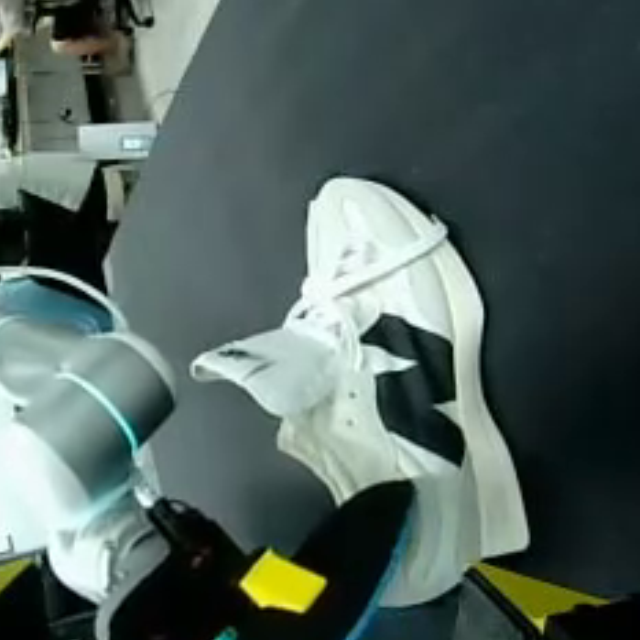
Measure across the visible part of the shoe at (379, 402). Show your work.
Real span ≈ 14.5 cm
Edges: (306, 465), (482, 317)
Span in the image = √((482 − 306)² + (465 − 317)²) = 230 px
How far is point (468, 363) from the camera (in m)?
0.342
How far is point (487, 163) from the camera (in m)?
0.322
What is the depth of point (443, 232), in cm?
34.7
